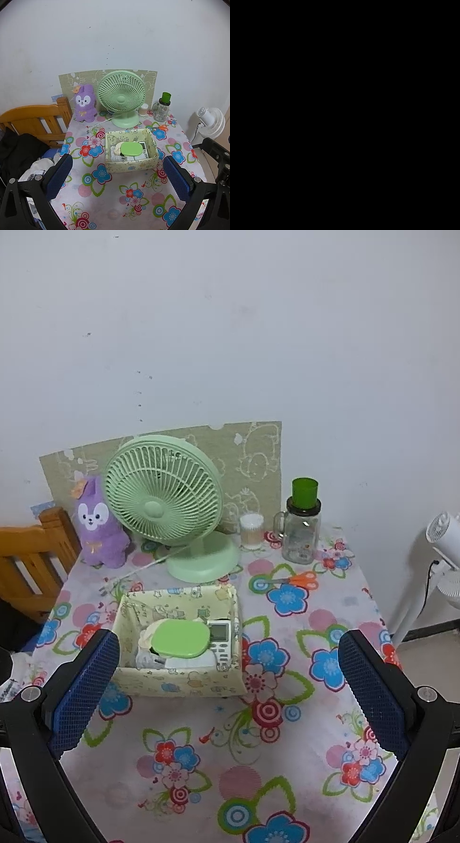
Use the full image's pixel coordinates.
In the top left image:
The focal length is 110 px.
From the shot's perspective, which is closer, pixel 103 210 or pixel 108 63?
pixel 103 210

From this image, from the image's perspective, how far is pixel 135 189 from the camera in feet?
1.130

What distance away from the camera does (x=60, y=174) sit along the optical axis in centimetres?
7.8

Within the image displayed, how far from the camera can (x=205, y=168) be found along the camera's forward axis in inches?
38.31

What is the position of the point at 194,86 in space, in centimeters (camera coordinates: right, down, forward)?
(60.6, -23.3, 65.7)

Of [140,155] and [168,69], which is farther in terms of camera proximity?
[168,69]

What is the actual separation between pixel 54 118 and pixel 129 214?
2.450ft

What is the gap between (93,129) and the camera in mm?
613

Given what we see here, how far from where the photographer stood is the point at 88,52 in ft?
1.664

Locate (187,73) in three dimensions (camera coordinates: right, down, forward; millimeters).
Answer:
(505, -301, 597)

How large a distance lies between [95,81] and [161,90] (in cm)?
43.1

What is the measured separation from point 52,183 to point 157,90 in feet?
2.413

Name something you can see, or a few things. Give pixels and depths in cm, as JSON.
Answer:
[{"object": "green lid", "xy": [131, 149], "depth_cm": 42.7}]

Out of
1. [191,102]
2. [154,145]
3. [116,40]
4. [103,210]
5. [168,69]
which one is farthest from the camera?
[191,102]

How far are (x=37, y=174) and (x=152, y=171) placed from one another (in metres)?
0.662

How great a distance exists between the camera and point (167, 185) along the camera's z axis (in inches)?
13.37

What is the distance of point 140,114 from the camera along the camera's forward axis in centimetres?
70.4

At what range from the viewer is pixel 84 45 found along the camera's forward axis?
480 mm
